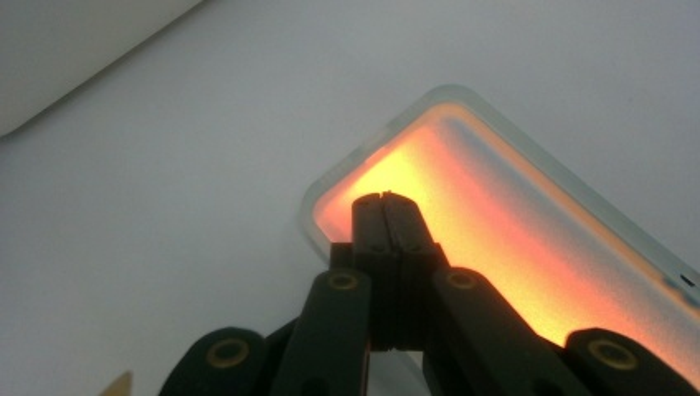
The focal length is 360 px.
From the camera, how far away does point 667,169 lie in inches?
4.64

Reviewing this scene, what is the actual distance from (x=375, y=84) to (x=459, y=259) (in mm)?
72

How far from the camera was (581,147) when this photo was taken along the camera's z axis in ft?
0.404

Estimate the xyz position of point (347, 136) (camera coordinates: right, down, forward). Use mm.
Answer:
(-1, -23, 132)

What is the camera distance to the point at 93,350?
11.5cm

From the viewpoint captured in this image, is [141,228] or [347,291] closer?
[347,291]

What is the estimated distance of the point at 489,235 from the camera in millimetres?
116

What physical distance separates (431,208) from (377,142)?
31mm

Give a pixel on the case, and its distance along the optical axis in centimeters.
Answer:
[497,216], 11.8 centimeters

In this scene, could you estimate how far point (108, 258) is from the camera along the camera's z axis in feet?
0.411

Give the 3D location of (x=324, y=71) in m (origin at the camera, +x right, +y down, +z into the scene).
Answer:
(-0.010, -0.050, 0.143)

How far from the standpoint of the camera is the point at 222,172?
0.132 metres

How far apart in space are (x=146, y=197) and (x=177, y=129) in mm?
29

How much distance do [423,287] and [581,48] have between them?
0.122 metres

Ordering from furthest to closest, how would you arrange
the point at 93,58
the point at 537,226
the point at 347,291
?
the point at 93,58
the point at 537,226
the point at 347,291

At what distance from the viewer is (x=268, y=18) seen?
0.155 m

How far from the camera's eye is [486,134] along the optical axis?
0.128 meters
